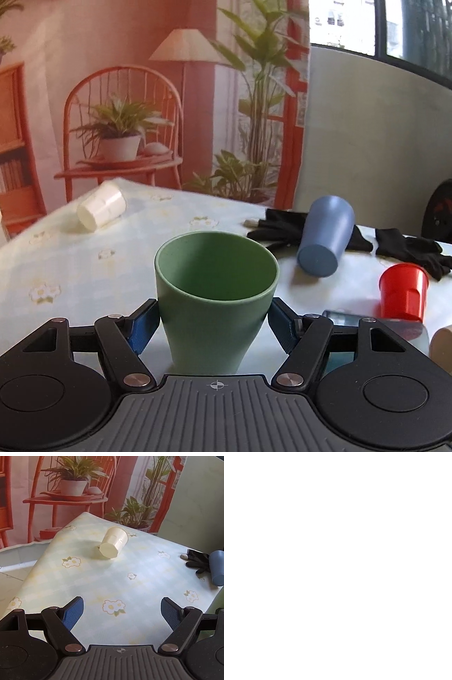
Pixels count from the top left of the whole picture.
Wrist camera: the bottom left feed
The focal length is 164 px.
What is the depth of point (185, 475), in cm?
116.1
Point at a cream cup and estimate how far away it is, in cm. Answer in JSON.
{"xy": [113, 545], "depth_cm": 38.1}
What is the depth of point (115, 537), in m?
0.394
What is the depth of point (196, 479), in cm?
116.9
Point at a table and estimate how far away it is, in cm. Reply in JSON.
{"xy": [85, 588], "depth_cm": 31.9}
